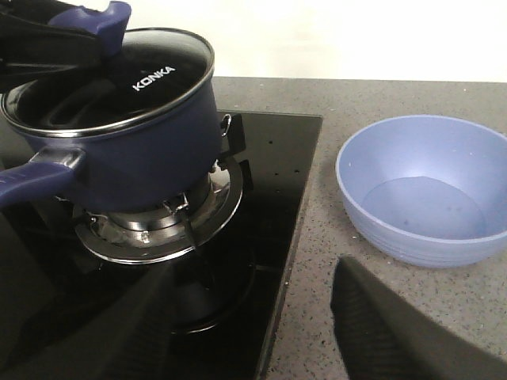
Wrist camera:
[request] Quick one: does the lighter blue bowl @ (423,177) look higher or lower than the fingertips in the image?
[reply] higher
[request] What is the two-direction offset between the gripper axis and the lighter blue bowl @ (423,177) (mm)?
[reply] right 163 mm; down 56 mm
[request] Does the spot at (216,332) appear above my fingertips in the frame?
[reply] no
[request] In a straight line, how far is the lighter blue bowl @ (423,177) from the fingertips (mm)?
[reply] 303 mm
